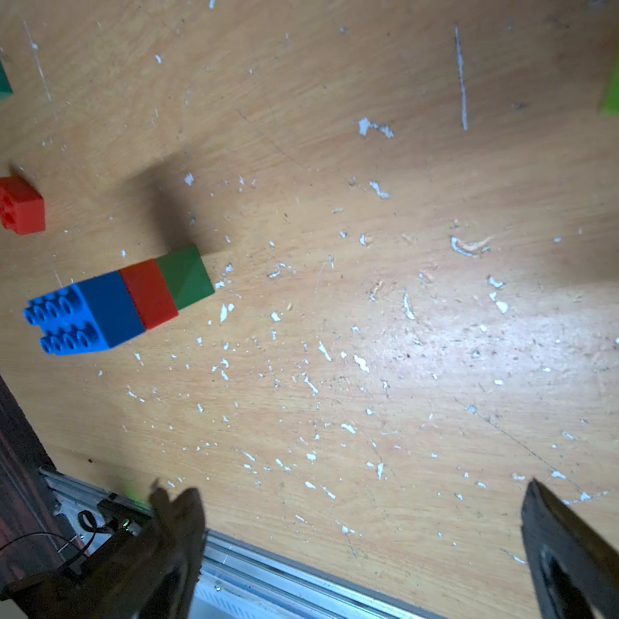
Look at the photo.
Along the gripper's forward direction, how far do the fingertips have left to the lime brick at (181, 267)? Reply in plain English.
The fingertips would draw level with the lime brick at (181, 267) after a forward move of 13.3 centimetres.
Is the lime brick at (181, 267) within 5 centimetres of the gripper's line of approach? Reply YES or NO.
NO.
